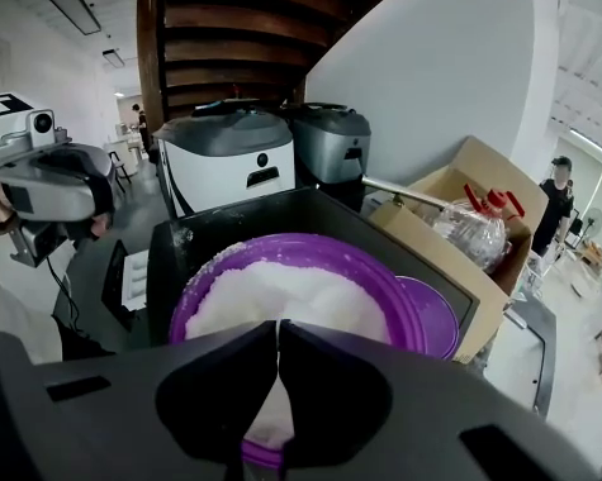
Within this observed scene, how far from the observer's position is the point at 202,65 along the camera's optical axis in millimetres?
1025

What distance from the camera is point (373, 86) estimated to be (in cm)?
110.4

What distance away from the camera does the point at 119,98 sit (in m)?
2.385

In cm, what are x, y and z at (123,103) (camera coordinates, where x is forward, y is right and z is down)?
(249.9, -371.5, -292.5)

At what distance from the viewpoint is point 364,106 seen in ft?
4.078

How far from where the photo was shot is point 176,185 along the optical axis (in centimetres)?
67.0

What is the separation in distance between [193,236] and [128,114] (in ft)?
16.176

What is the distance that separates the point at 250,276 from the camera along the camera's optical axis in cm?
16.6

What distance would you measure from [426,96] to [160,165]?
5.033 feet

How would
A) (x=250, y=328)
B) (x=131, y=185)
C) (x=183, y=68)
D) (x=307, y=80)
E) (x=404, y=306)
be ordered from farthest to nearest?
(x=131, y=185) → (x=307, y=80) → (x=183, y=68) → (x=404, y=306) → (x=250, y=328)

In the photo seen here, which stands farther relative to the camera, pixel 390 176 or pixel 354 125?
pixel 390 176

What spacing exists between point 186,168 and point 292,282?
63.4 centimetres

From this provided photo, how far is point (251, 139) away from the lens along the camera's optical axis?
601 millimetres

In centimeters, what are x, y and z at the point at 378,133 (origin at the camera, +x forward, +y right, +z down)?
(127.0, 58.6, -77.8)

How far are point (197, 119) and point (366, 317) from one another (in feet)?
2.553

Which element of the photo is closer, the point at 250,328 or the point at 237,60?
the point at 250,328

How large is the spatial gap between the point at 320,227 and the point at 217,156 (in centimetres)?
40.4

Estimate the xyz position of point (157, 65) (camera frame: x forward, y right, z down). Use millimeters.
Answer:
(863, -1030, -1305)

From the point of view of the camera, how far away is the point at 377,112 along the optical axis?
1190 millimetres

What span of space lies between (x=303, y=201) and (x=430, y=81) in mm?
1146

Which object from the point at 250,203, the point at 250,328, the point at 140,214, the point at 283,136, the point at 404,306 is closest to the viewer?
the point at 250,328

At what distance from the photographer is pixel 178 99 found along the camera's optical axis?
1236 mm

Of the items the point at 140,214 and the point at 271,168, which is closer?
the point at 271,168
